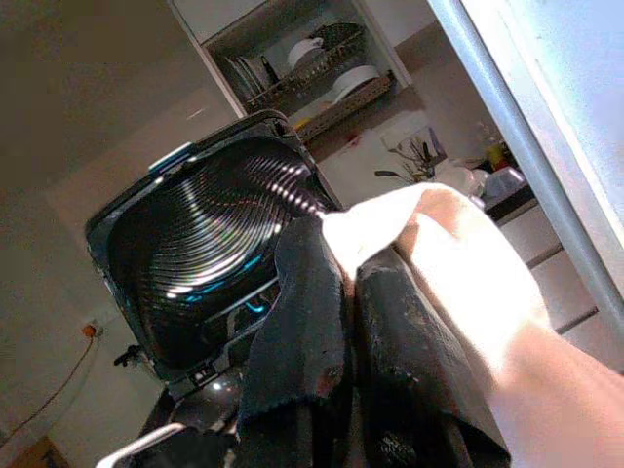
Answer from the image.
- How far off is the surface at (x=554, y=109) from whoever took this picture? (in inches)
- 11.0 in
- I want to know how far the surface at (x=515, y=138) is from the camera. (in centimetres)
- 31.2 cm
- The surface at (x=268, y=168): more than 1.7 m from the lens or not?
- no
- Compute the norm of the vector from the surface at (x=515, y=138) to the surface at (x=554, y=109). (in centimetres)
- 3.7 cm
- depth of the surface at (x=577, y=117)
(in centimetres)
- 27.2 cm
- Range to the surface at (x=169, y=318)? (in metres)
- 0.861 m
